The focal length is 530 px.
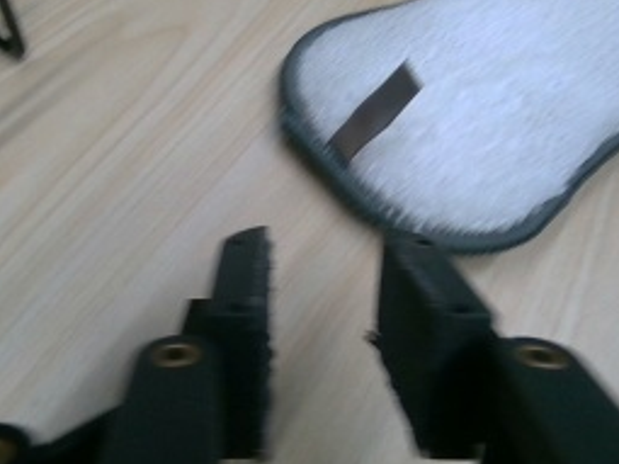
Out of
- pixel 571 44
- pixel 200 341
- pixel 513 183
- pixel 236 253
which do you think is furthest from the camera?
pixel 571 44

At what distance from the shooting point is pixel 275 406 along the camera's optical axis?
13.0 cm

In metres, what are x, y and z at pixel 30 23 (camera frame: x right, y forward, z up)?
(-0.096, 0.175, 0.072)

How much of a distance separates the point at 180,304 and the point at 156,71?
8.3 cm

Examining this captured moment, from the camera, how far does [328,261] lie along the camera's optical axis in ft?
0.50

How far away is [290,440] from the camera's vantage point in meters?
0.13

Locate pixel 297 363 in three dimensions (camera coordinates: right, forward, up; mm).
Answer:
(-3, 136, -34)

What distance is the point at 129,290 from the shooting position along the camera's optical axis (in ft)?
0.45

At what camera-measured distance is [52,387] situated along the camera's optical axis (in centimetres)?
12.4

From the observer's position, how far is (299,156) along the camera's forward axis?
6.54 inches

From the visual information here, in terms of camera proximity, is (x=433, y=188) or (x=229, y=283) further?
(x=433, y=188)

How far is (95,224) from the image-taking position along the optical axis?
5.70 inches

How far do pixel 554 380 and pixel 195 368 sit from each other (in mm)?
44

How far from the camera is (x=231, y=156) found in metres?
0.16

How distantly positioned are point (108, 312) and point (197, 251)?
0.094ft

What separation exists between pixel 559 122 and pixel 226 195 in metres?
0.10

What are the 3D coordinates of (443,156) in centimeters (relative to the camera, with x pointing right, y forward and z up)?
(3.7, 15.2, 2.1)

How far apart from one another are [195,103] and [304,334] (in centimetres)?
8.3

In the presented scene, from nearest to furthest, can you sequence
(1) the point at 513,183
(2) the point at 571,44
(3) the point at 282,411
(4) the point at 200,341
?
(4) the point at 200,341 → (3) the point at 282,411 → (1) the point at 513,183 → (2) the point at 571,44

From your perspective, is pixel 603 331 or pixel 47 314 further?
pixel 603 331

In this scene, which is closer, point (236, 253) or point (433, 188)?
point (236, 253)

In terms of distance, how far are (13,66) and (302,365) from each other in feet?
0.43

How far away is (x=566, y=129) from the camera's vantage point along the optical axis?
0.17 metres
